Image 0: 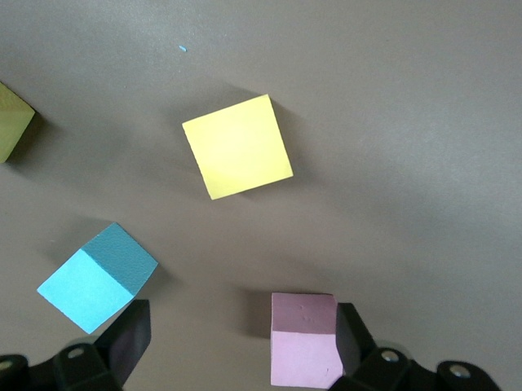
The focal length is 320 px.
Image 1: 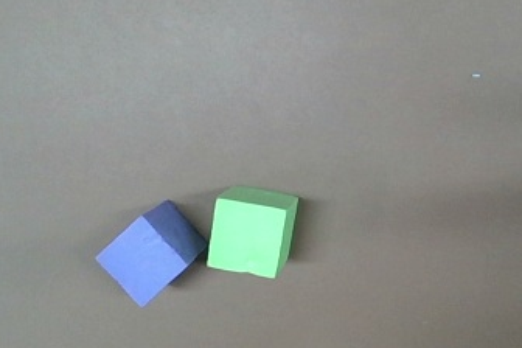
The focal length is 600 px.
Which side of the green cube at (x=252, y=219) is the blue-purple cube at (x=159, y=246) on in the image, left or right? left
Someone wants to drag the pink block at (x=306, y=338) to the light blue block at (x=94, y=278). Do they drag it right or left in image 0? left
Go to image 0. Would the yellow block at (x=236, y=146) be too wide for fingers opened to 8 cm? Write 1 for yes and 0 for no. 0
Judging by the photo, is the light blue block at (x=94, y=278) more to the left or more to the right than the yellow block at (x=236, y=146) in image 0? left
